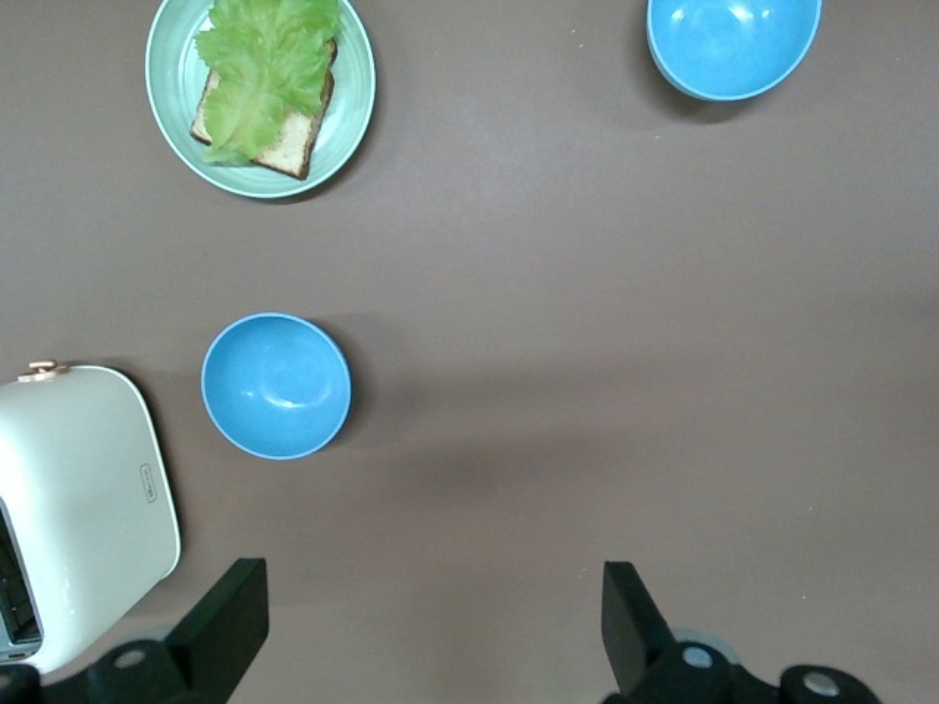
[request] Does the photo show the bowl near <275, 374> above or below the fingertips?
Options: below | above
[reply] above
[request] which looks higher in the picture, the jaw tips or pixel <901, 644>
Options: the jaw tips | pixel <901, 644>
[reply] the jaw tips
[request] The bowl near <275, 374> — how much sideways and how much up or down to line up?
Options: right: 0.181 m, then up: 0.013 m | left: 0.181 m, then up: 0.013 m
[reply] left: 0.181 m, then up: 0.013 m
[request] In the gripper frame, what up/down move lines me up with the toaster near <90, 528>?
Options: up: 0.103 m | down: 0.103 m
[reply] down: 0.103 m
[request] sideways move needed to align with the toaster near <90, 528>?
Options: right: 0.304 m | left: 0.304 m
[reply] left: 0.304 m
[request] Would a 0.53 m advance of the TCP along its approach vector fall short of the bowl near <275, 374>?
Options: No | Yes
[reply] No
